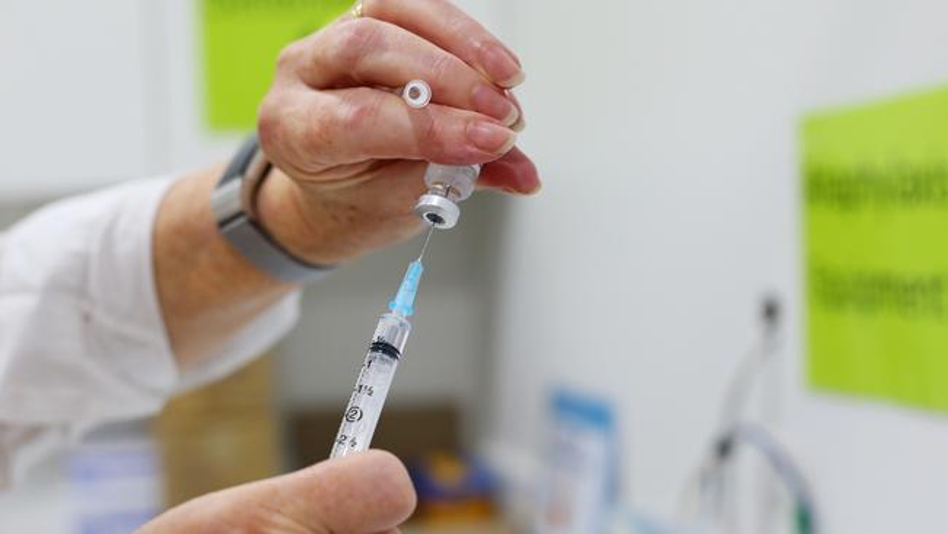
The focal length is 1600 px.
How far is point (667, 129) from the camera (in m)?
0.780
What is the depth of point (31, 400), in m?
0.629
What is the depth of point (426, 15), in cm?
50.0
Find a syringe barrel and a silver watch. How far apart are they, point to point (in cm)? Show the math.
Syringe barrel: pixel (372, 385), depth ≈ 47.7 cm
Silver watch: pixel (247, 222), depth ≈ 59.6 cm
Gap in the image plane ≈ 7.5 cm
Depth gap = 59.6 − 47.7 = 11.9 cm
Distance = √(gap in the image plane² + depth gap²) = √(7.5² + 11.9²) = 14.1 cm
